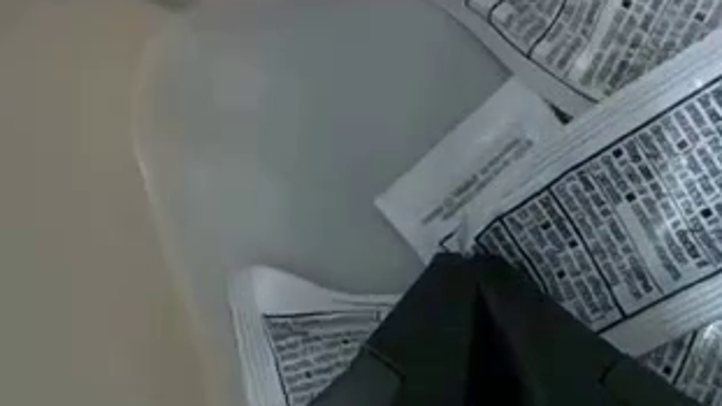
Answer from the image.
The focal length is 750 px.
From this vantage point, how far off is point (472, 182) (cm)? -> Roughly 11.0 cm
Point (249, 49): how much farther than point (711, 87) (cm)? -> Roughly 3.5 cm
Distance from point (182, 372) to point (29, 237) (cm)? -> Roughly 3.8 cm
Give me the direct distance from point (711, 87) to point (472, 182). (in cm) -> Roughly 3.5 cm
